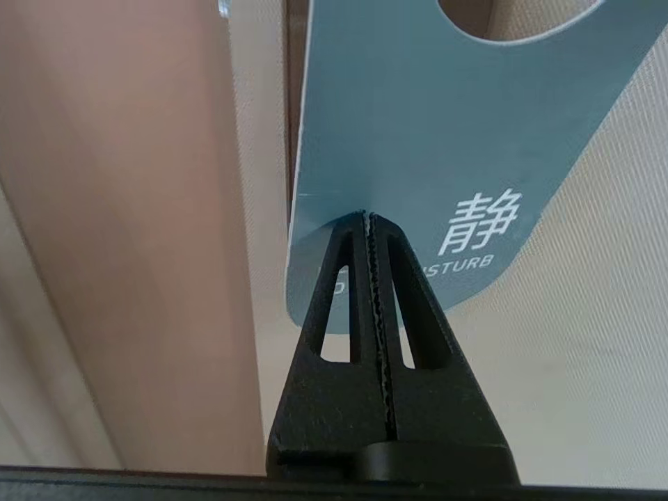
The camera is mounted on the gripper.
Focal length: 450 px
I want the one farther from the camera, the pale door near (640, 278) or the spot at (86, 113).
The spot at (86, 113).
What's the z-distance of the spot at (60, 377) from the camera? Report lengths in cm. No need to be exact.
Roughly 53cm from the viewpoint.
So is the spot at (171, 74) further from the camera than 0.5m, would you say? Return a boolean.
false
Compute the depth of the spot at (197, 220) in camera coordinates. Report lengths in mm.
332mm from the camera.
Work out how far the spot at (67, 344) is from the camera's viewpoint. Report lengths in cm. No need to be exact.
Maybe 55cm.
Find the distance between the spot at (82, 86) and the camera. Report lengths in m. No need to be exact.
Estimated at 0.31m.
